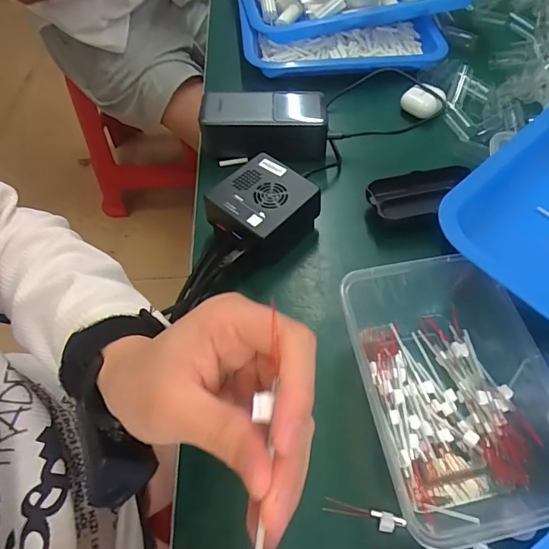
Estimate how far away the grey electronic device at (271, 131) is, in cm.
45.9
